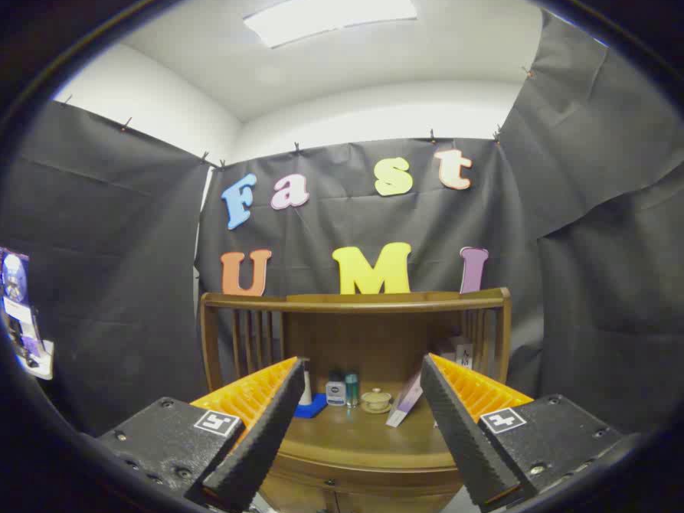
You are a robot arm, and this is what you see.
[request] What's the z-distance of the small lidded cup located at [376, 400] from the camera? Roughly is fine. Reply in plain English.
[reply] The depth of the small lidded cup located at [376, 400] is 57 centimeters.
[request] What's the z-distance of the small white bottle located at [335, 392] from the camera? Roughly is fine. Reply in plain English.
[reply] The depth of the small white bottle located at [335, 392] is 62 centimeters.
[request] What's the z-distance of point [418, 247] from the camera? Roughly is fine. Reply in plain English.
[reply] The depth of point [418, 247] is 108 centimeters.
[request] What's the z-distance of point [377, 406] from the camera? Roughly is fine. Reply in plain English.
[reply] The depth of point [377, 406] is 55 centimeters.
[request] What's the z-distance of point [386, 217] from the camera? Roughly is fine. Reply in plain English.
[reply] The depth of point [386, 217] is 117 centimeters.
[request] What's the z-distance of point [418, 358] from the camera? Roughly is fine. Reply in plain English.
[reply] The depth of point [418, 358] is 61 centimeters.
